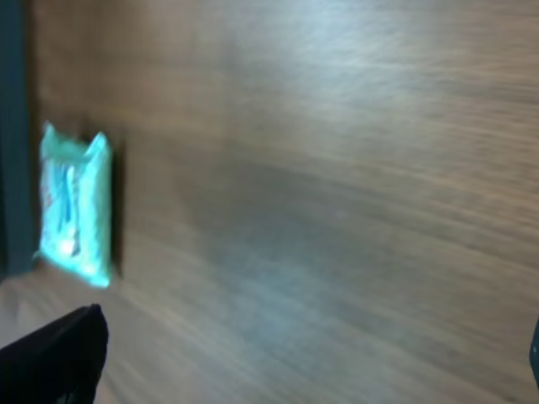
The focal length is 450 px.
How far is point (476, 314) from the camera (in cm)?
20.4
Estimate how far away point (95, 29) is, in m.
0.36
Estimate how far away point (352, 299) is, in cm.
24.3
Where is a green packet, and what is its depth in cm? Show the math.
Location: (74, 162)
Edge pixels: (74, 272), (76, 140)
Apparent size = sqrt((76 - 74)^2 + (272 - 140)^2) = 132 px
Actual size: about 11.1 cm
Depth = focal length * actual size / apparent size = 450 * 11.1 / 132 = 37.8 cm
